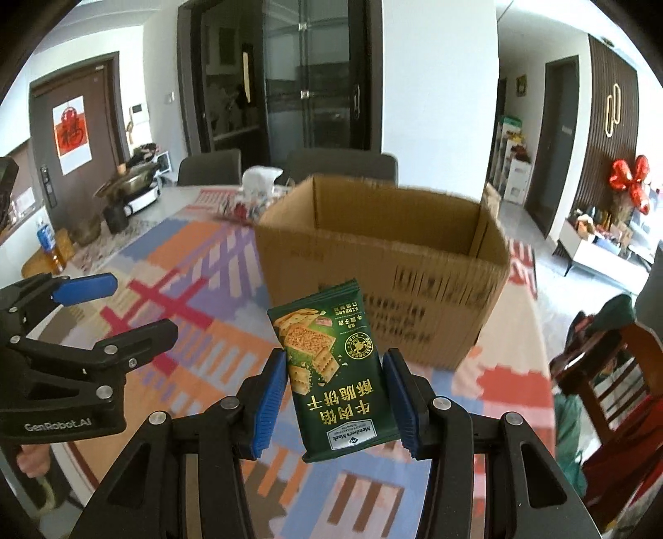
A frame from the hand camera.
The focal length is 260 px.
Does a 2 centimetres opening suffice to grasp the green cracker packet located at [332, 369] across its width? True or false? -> False
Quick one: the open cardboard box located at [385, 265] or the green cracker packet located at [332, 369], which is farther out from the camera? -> The open cardboard box
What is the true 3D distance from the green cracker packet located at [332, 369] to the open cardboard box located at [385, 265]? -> ~110 millimetres
